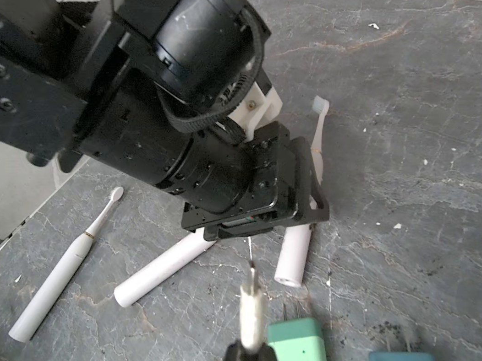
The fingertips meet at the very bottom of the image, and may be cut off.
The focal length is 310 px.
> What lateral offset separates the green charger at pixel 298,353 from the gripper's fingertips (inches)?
Right 1.3 inches
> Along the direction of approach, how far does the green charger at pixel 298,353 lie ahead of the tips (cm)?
About 9.1 centimeters
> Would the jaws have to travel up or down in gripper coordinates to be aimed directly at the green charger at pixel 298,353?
Down
